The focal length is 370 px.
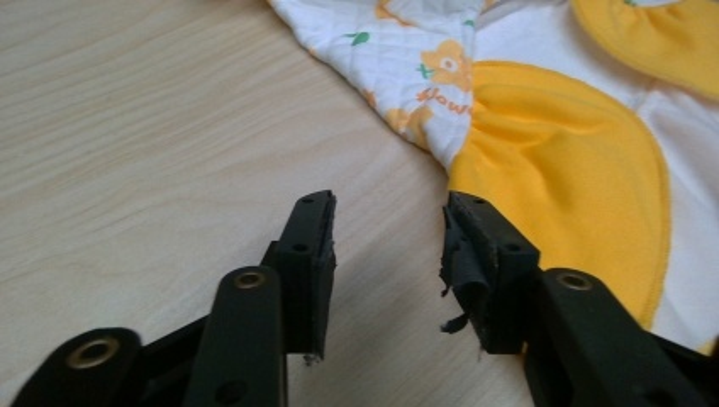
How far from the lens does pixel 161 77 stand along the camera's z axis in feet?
0.525

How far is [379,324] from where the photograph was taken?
0.117 meters

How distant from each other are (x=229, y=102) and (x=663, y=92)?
197mm

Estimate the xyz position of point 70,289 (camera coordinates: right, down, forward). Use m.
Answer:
(-0.090, 0.027, 0.114)

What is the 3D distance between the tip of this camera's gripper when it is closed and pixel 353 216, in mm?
24

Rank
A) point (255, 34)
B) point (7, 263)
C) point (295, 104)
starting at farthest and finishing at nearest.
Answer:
point (255, 34), point (295, 104), point (7, 263)

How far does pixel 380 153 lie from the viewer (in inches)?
5.88

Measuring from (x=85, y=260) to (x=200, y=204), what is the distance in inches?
1.54

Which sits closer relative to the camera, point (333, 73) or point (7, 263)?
point (7, 263)

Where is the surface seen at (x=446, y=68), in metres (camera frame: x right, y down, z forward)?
(0.039, -0.061, 0.165)

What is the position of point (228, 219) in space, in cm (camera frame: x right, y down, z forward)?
(-4.6, 0.6, 13.0)

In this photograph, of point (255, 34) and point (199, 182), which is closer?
point (199, 182)

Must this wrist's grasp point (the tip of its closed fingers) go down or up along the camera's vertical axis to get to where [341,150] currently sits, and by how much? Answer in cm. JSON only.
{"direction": "up", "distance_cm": 2.9}

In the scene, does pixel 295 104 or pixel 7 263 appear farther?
pixel 295 104

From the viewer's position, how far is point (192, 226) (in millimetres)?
127

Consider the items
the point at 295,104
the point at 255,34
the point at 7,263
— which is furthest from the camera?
the point at 255,34

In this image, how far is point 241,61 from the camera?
0.169 meters

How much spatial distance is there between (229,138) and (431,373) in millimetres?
113

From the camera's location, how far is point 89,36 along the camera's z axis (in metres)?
0.169

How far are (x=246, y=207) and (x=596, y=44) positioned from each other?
187mm

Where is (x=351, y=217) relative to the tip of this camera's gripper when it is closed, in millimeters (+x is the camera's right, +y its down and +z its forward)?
(-12, -2, 21)

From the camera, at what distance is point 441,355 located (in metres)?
0.114

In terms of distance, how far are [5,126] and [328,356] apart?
0.494 ft

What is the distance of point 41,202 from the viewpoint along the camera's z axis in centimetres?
12.7

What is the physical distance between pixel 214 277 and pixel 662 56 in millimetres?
224

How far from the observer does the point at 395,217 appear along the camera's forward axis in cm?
13.6

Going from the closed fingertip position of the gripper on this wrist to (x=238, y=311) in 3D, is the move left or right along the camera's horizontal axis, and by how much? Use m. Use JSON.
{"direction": "left", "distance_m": 0.030}
